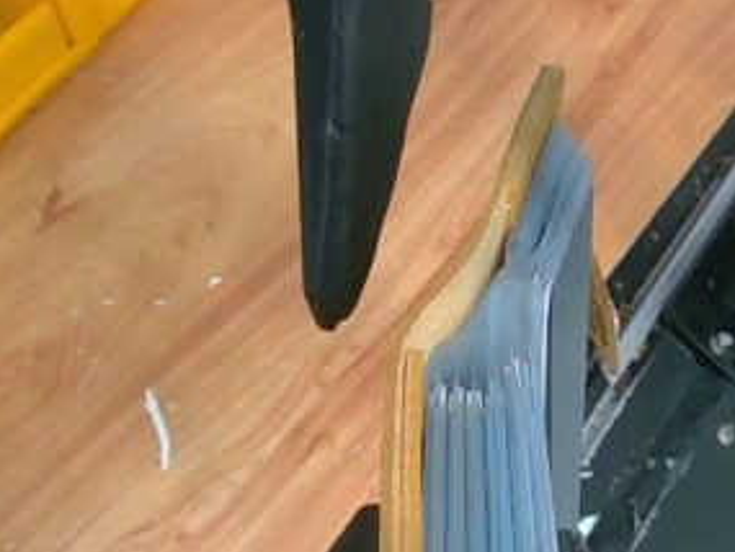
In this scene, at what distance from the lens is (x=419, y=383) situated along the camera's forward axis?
115mm

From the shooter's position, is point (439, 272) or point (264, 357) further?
point (439, 272)

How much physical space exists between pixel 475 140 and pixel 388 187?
1.387ft

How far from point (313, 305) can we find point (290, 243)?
35.3cm

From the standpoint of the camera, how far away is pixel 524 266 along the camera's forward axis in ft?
0.460

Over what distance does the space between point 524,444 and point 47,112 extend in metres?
0.416

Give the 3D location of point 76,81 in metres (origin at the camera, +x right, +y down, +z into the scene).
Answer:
(-0.123, -0.082, 0.503)

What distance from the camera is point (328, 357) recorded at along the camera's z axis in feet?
1.636

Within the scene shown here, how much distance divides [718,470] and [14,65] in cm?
37.9

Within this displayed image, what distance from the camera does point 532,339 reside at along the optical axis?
129mm

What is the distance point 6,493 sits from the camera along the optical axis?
420 mm

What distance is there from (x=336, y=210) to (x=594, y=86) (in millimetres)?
512

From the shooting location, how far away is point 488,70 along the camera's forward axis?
610 millimetres

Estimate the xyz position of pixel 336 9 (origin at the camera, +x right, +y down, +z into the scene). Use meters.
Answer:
(-0.003, -0.034, 0.151)

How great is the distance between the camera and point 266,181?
0.522m

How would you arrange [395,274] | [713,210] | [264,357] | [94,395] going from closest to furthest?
[94,395] → [264,357] → [395,274] → [713,210]

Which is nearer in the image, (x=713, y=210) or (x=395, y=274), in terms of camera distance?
(x=395, y=274)

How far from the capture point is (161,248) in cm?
48.7

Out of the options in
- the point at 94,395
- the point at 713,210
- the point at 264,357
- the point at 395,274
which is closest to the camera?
the point at 94,395

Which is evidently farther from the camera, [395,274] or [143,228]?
[395,274]

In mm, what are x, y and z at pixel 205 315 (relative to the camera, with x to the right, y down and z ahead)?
(-67, 18, 482)

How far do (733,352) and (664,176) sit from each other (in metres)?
0.112

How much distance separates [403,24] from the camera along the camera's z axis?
174 mm
